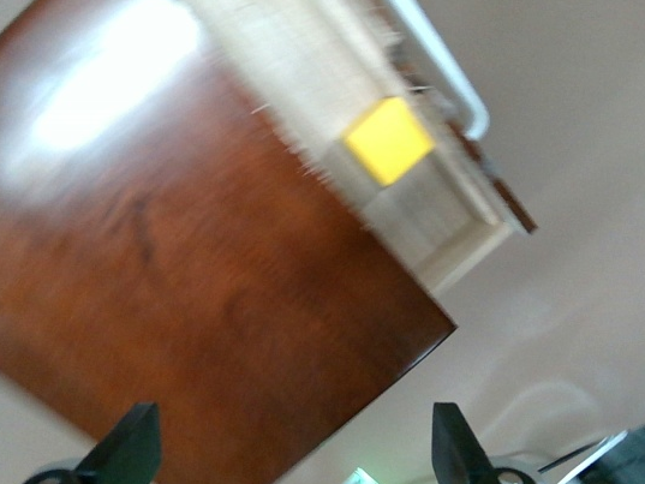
Query: The spot at pixel (452, 406) — depth in metres? Just the number.
Result: 0.144
Query: Estimate the camera's range to the spot at pixel (285, 193). Use metres. Just the number.
Result: 0.309
Query: how far the spot at pixel (369, 256) from the spot at pixel (452, 406)
Use metres. Just the number.
Result: 0.191
Query: The spot at pixel (369, 256) is how far from the camera in metres? Just the number.
Result: 0.331
Query: Can you tell me whether the spot at pixel (467, 30) or the spot at pixel (388, 157) is closer to the camera?
Result: spot at pixel (388, 157)
